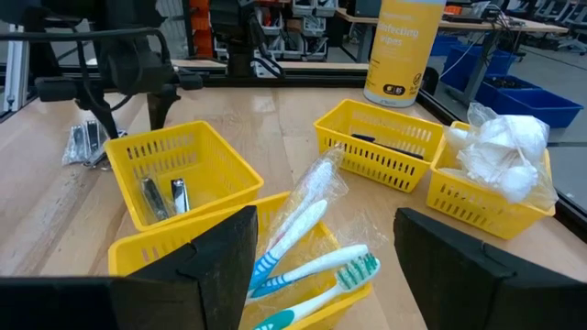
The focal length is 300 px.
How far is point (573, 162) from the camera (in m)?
2.025
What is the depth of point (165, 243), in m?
0.228
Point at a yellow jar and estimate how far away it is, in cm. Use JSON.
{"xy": [403, 50], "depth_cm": 53.0}
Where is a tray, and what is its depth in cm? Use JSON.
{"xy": [206, 160], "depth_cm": 36.5}
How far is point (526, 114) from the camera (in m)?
2.354
